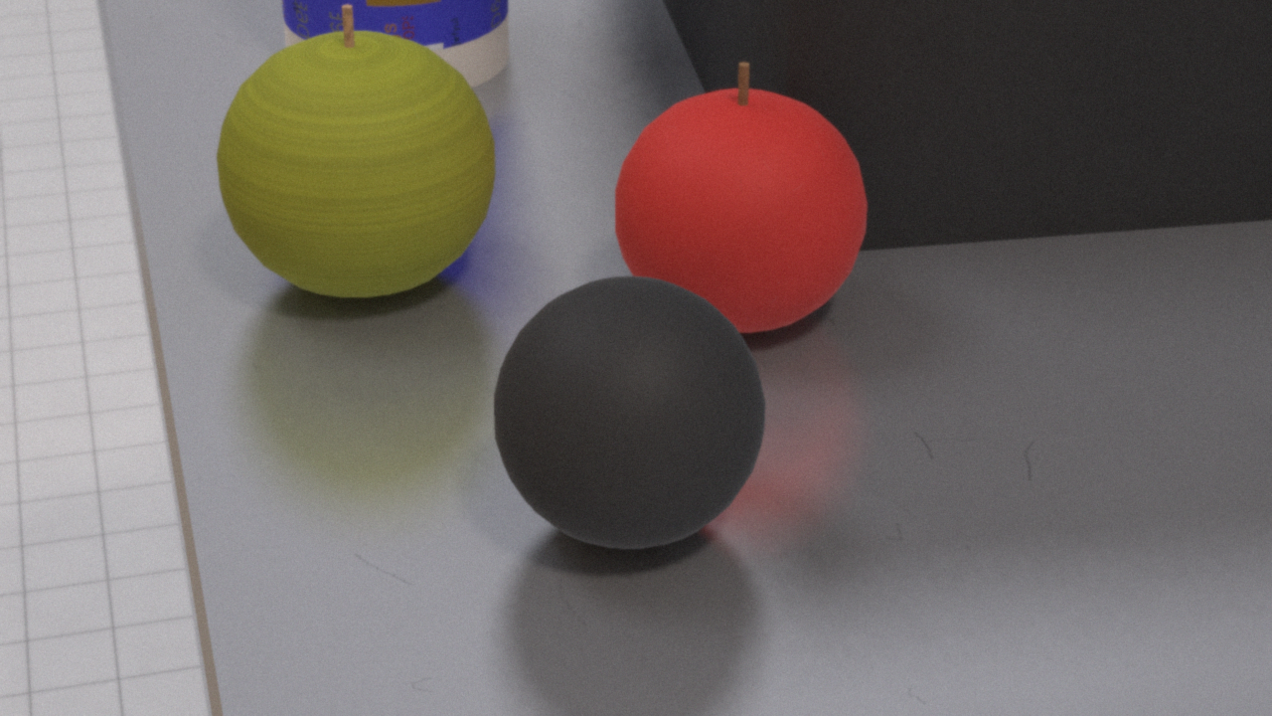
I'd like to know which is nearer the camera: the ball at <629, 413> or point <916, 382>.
ball at <629, 413>
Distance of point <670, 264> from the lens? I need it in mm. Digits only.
537
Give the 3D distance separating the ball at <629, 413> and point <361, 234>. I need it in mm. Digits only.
121
